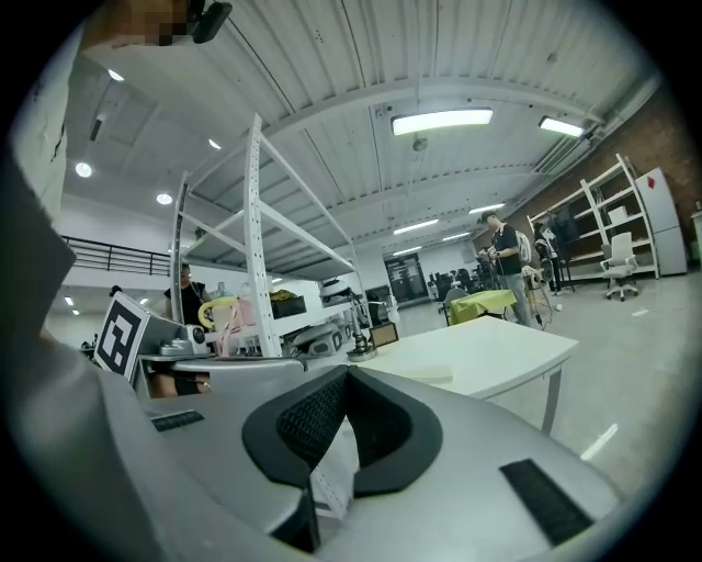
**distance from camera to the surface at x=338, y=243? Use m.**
It's 2.232 m away.

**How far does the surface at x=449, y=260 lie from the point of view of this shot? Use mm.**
4781 mm or so.

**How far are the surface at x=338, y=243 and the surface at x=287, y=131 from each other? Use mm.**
roughly 1435 mm

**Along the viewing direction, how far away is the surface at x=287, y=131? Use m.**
1.175 m from the camera.

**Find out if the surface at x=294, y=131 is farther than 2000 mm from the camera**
Nope.

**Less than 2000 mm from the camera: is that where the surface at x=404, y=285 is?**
Nope.

